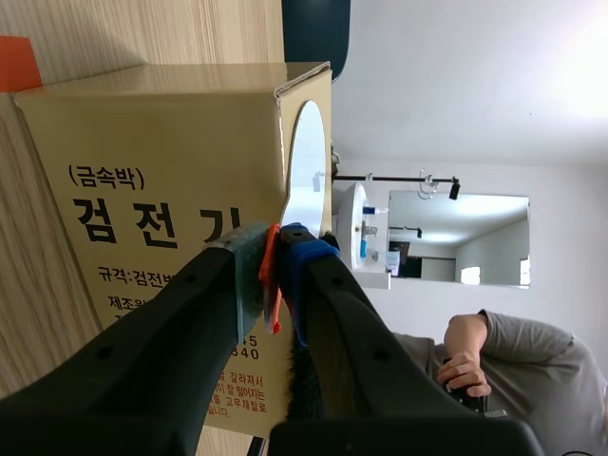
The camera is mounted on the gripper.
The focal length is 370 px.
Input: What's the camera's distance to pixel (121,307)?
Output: 17.4 centimetres
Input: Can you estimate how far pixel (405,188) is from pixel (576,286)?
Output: 115.3 centimetres
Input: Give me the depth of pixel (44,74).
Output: 15.0 centimetres
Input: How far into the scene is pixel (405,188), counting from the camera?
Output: 245.0 centimetres
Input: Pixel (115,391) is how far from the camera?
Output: 5.6 centimetres
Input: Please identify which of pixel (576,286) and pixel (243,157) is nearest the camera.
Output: pixel (243,157)
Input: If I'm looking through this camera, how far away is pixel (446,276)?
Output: 266.7 centimetres
